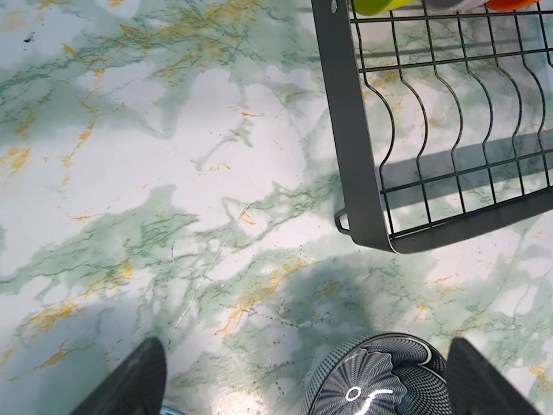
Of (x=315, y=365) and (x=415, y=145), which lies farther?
(x=415, y=145)

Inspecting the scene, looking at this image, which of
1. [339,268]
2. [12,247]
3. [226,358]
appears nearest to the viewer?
[12,247]

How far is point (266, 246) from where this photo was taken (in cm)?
26.9

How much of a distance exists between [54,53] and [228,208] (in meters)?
0.149

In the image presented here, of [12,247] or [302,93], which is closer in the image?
[12,247]

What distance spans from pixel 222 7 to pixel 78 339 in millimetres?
233

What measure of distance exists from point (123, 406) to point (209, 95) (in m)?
0.209

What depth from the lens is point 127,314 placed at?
245 mm

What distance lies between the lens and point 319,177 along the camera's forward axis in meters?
0.280

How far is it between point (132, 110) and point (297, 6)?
151 mm

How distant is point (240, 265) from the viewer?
0.868 ft

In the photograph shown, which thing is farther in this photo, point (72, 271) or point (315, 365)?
point (315, 365)

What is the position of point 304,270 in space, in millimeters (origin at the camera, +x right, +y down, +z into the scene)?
(23, 44, 278)

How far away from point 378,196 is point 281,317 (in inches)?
4.65

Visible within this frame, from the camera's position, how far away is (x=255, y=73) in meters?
0.264

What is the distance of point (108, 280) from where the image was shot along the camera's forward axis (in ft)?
0.791

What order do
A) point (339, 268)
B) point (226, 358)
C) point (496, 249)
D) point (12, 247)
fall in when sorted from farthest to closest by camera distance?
point (496, 249) > point (339, 268) > point (226, 358) > point (12, 247)

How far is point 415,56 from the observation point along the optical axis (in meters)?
0.301

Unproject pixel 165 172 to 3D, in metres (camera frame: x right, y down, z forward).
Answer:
(-0.076, -0.024, 0.249)

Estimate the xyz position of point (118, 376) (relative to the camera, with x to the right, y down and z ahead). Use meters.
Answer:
(-0.034, 0.034, 0.084)

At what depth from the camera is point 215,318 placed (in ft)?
0.854

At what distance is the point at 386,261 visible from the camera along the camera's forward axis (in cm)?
29.7

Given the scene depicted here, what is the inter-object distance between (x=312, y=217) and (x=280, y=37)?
137 millimetres
